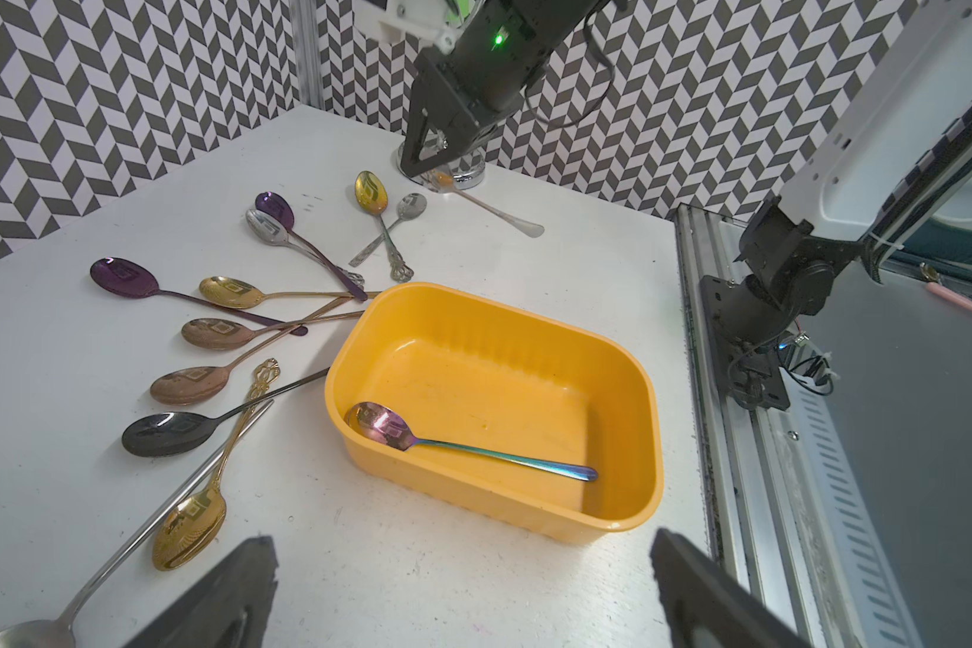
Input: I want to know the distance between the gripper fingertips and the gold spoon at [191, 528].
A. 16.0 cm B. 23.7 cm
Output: B.
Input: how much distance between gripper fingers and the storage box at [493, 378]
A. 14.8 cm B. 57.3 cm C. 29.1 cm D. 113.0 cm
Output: C.
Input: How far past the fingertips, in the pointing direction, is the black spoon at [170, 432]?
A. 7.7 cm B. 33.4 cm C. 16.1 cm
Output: C.
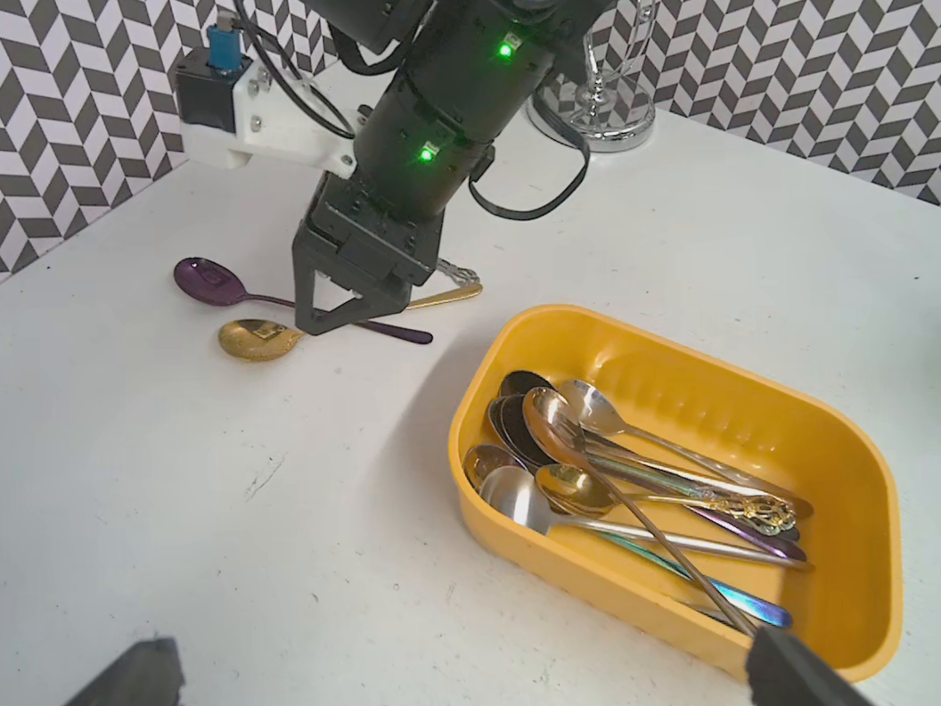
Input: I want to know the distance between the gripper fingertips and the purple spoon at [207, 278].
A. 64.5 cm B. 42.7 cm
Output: B.
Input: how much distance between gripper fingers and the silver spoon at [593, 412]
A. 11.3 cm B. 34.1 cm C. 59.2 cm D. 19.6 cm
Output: B.
